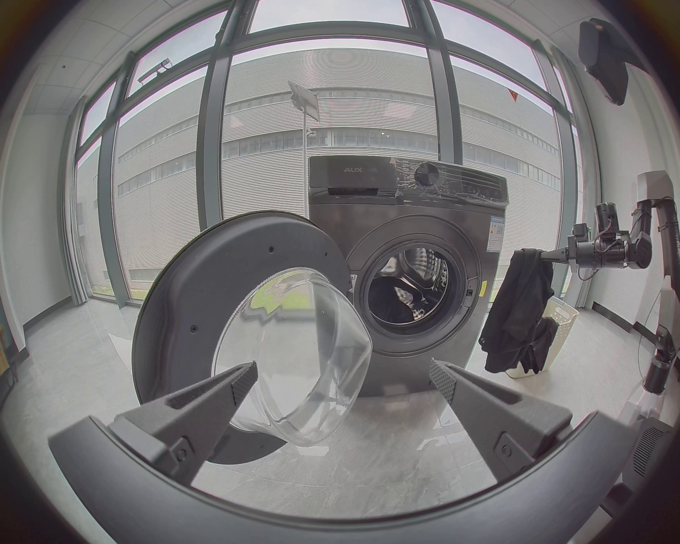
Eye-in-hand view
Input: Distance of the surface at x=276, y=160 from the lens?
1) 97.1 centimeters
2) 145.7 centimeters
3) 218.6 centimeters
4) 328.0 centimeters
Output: 1
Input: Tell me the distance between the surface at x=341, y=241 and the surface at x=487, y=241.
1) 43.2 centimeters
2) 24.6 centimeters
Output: 1
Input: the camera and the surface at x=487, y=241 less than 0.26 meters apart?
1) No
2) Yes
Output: 1
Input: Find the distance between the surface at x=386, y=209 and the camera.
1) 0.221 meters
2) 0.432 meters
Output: 2
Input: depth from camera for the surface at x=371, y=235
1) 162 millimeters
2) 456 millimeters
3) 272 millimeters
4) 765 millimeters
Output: 2
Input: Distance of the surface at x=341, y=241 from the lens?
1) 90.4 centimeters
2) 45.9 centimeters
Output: 2
